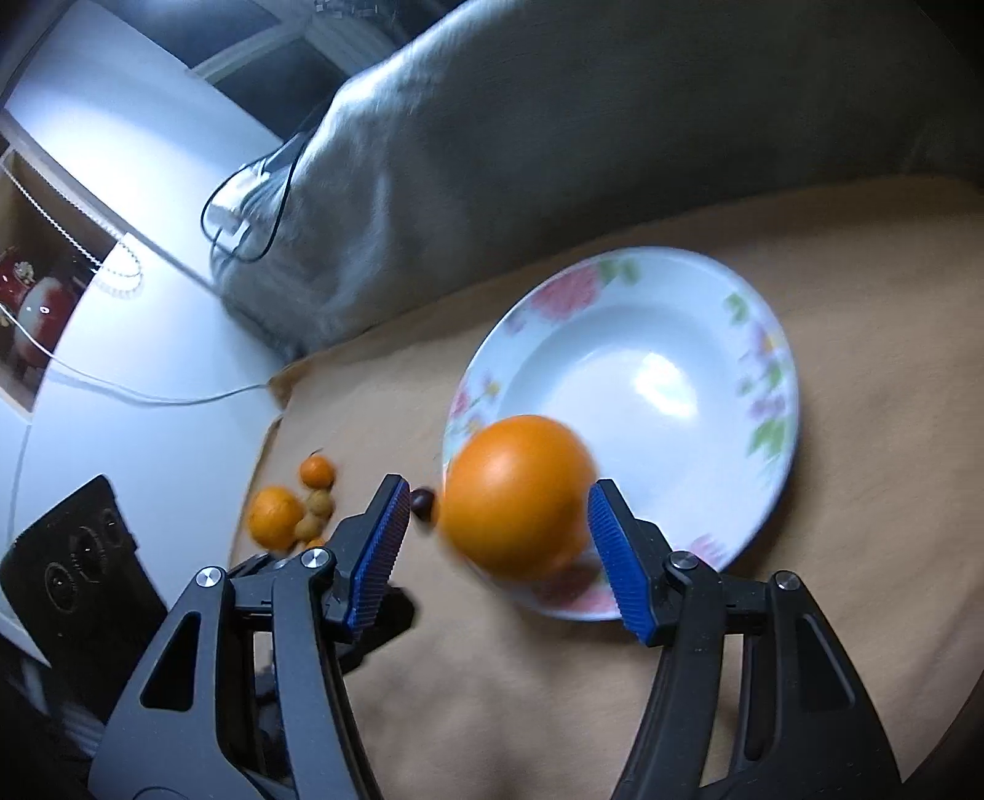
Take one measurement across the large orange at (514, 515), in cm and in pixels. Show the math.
Physical span ≈ 6.1 cm
Opposite edges: (506, 578), (529, 415)
Apparent span = √((529 - 506)² + (578 - 415)²) = 165 px
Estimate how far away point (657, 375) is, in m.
0.179
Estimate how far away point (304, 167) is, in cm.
23.4
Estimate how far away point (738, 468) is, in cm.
12.4
